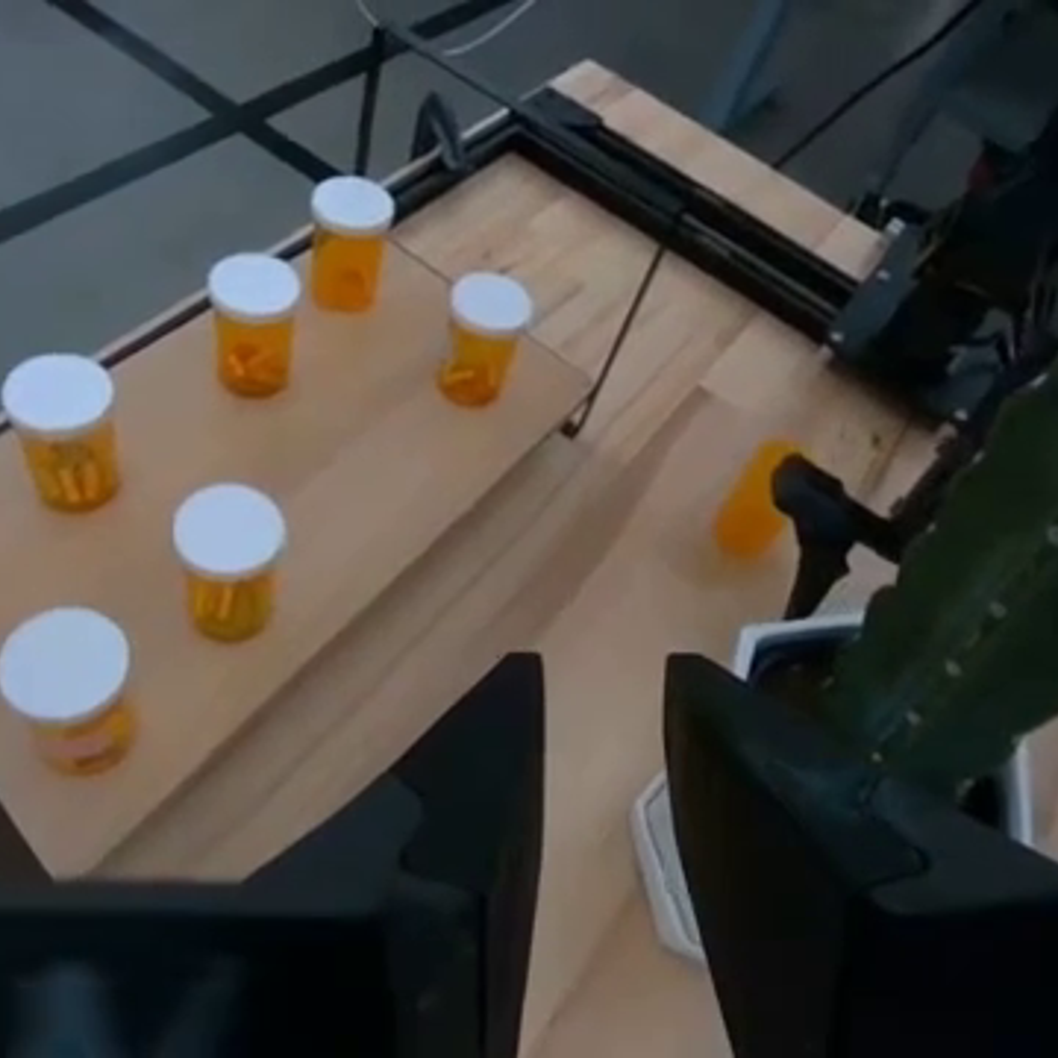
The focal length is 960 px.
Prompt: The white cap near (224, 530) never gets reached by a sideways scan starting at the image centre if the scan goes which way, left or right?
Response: right

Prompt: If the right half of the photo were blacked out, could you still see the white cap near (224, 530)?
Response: yes

